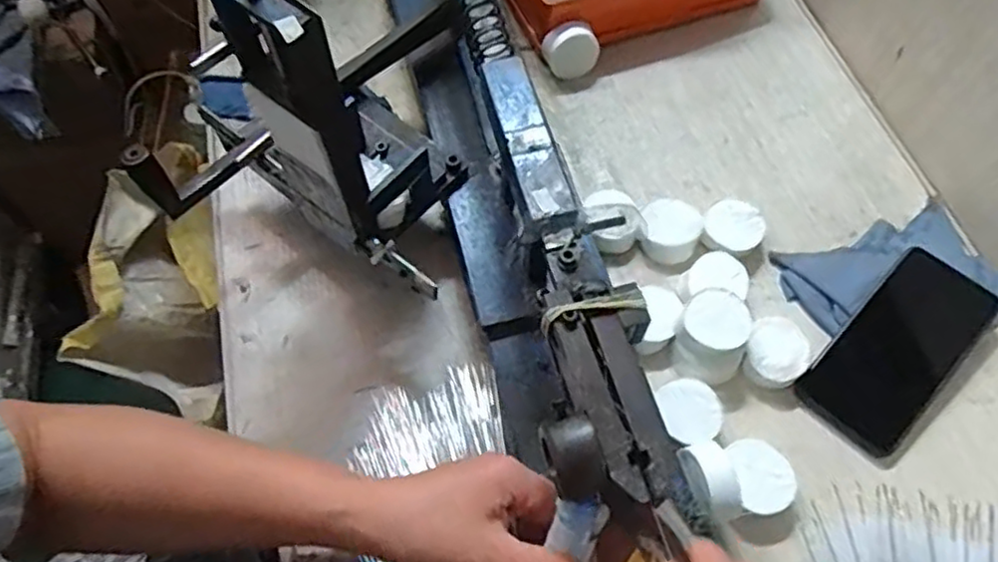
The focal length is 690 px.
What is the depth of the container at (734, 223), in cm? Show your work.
Opposite edges: (703, 227), (766, 227)
Physical size ≈ 5.2 cm
Size in pixels = 766 - 703 = 63 px
Depth = focal length · physical size / size in pixels = 690 · 5.2 / 63 = 57.0 cm
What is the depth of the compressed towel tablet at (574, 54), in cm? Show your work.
Opposite edges: (547, 64), (595, 35)
Physical size ≈ 5.4 cm
Size in pixels = √((595 - 547)² + (64 - 35)²) = 56 px
Depth = focal length · physical size / size in pixels = 690 · 5.4 / 56 = 66.5 cm
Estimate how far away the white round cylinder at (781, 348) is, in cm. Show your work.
Opposite edges: (777, 316), (777, 389)
Physical size ≈ 5.4 cm
Size in pixels = 389 - 316 = 73 px
Depth = focal length · physical size / size in pixels = 690 · 5.4 / 73 = 51.0 cm
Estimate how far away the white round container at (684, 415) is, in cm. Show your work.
Opposite edges: (658, 408), (723, 408)
Physical size ≈ 4.6 cm
Size in pixels = 723 - 658 = 65 px
Depth = focal length · physical size / size in pixels = 690 · 4.6 / 65 = 48.8 cm
